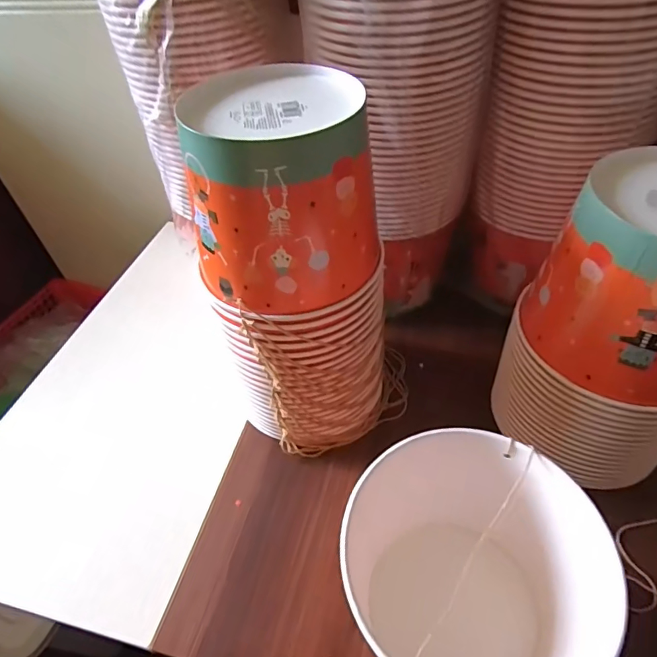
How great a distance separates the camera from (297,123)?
0.322 meters

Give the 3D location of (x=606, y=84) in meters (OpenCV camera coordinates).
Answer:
(0.226, -0.199, 0.384)

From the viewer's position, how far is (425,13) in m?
0.366

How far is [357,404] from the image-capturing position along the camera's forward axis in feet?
1.604

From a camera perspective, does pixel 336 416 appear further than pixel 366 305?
Yes

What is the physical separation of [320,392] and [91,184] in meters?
1.141

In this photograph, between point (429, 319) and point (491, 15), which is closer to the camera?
point (491, 15)

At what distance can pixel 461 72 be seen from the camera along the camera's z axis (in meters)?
0.413

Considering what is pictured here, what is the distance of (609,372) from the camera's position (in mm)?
347

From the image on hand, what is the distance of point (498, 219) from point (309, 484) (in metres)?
0.342

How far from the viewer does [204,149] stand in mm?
308

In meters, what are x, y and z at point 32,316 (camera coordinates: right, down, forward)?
(-0.658, -0.027, 1.050)

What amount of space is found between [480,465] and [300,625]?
0.204 metres

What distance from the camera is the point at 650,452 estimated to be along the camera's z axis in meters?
0.422

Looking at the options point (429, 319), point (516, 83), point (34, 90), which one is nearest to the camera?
point (516, 83)

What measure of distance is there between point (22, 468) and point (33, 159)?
847mm

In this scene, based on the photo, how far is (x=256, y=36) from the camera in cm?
46.4

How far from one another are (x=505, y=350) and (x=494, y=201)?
0.520 feet

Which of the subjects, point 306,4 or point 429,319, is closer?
point 306,4

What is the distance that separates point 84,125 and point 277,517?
1.184 meters

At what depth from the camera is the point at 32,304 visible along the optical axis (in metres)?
1.054

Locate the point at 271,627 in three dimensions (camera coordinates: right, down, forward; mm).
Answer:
(-46, 243, 383)

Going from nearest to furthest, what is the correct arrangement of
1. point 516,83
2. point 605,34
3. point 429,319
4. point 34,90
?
point 605,34
point 516,83
point 429,319
point 34,90
